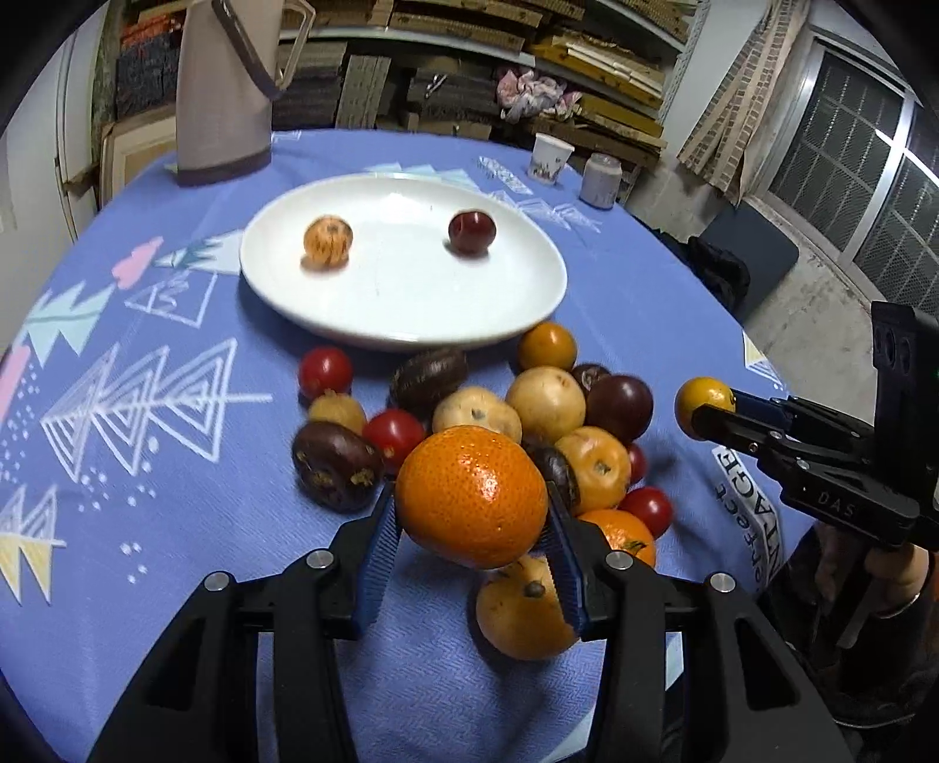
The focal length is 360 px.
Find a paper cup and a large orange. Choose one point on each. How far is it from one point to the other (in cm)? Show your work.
Paper cup: pixel (549, 155), depth ~ 51.1 cm
Large orange: pixel (470, 496), depth ~ 9.2 cm
Offset in the image plane ~ 46.8 cm
Depth offset = 51.1 - 9.2 = 41.9 cm
Total distance = sqrt(offset in the image plane**2 + depth offset**2) = sqrt(46.8**2 + 41.9**2) = 62.8 cm
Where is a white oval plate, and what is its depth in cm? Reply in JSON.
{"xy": [402, 292], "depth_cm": 24.9}
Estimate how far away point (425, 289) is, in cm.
25.8
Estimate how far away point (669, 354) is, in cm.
30.5
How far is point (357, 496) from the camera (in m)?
0.140
